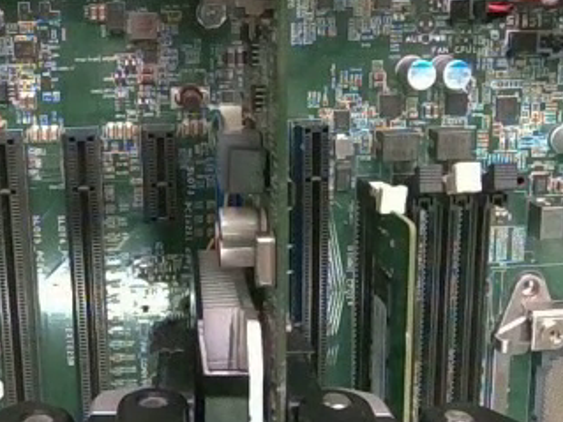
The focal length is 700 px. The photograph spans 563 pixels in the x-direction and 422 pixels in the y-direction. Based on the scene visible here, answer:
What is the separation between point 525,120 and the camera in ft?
0.671

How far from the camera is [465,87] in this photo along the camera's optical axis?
0.198 metres

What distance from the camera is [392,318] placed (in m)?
0.187

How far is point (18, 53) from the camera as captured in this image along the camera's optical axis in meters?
0.171

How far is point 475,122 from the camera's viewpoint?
20.2 cm

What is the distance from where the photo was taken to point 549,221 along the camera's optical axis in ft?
0.685

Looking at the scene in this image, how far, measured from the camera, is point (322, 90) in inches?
7.51

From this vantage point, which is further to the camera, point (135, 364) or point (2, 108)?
point (135, 364)

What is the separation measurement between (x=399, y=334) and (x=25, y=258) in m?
0.101

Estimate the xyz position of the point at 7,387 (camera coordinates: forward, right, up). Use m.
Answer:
(0.194, -0.077, -0.050)

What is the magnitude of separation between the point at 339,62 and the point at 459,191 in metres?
0.046

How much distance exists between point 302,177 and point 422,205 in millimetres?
33

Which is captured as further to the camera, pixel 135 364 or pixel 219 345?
pixel 135 364

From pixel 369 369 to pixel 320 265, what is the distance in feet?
0.113

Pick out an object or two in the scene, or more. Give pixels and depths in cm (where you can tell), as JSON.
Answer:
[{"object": "gpu", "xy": [228, 311]}, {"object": "motherboard", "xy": [122, 55], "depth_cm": 17.8}]

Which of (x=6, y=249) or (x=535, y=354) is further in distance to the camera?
(x=535, y=354)

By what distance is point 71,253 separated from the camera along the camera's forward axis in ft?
0.619

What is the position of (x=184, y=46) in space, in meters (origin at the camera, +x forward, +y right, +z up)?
(0.181, -0.026, 0.044)
